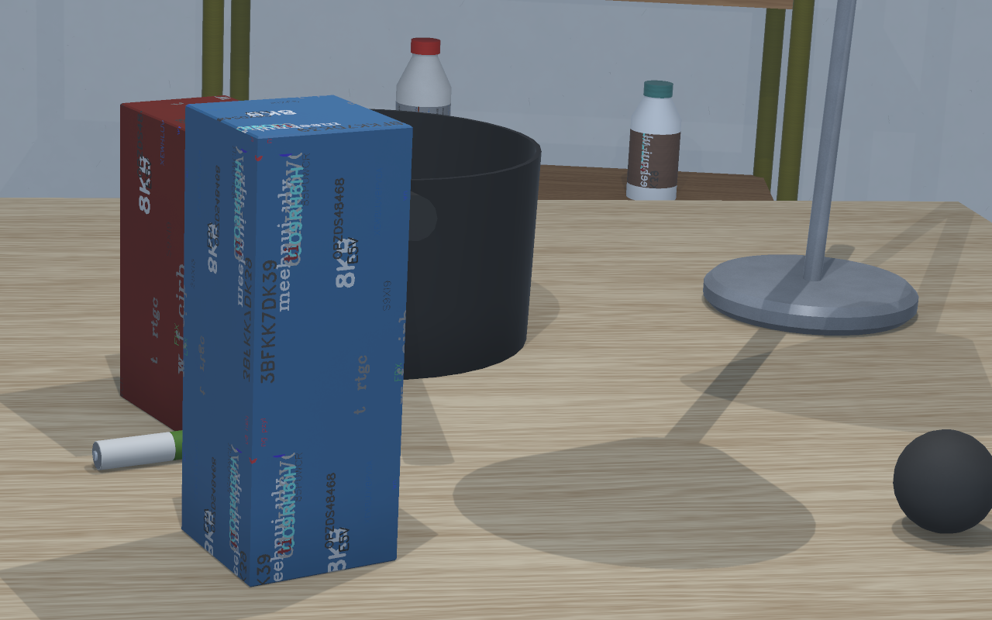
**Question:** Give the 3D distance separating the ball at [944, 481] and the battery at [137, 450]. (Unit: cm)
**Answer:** 38.7 cm

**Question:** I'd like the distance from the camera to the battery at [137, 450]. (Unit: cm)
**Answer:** 109.8 cm

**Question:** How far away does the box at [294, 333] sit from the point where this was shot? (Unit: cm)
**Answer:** 94.6 cm

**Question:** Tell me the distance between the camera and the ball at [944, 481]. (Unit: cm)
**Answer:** 104.2 cm

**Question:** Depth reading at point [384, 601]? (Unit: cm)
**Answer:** 96.1 cm

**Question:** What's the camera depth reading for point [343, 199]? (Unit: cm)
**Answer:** 94.1 cm

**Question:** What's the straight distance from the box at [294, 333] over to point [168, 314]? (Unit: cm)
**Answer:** 21.5 cm

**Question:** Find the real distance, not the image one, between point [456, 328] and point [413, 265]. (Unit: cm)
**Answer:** 4.8 cm

